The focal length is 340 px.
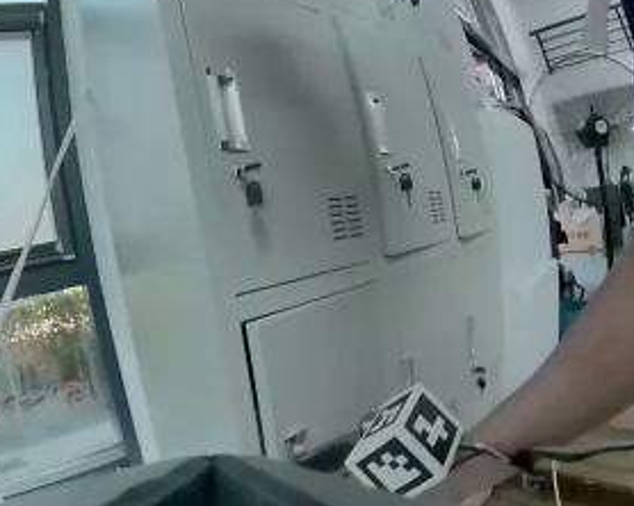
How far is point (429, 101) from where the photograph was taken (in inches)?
29.58

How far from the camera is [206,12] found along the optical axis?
14.78 inches

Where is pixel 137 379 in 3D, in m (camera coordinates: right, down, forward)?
(-0.421, 0.309, 0.713)

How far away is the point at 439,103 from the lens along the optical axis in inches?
30.86

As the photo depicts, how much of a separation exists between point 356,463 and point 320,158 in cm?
37.6

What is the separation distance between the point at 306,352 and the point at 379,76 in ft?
1.64

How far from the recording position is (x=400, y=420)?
0.913 ft

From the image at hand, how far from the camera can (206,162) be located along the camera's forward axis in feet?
1.17

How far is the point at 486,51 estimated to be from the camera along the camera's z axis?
3804 mm

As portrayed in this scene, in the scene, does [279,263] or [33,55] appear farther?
[33,55]

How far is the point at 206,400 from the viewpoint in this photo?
0.40 metres

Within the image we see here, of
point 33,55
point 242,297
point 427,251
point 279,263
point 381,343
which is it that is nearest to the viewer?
point 242,297

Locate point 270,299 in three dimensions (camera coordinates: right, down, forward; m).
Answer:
(-0.054, 0.055, 0.403)

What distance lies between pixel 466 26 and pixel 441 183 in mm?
3837

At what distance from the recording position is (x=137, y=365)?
649mm

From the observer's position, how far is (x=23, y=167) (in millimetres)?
723

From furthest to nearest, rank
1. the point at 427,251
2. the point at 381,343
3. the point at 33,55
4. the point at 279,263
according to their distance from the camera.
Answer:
the point at 33,55 > the point at 427,251 > the point at 381,343 > the point at 279,263

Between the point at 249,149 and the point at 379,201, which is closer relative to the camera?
the point at 249,149

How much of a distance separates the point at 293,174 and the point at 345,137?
0.436 feet

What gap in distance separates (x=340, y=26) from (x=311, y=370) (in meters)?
0.56

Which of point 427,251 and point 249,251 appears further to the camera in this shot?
point 427,251

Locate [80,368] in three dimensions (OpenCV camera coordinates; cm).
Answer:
(-67.4, 33.7, 80.2)

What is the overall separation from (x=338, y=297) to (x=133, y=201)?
1.124ft
